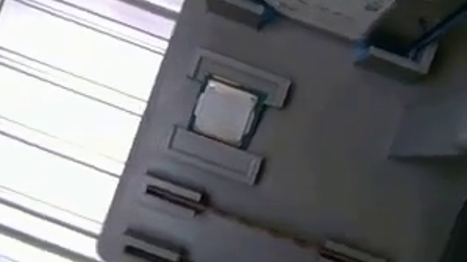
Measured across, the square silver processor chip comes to 3 centimeters.
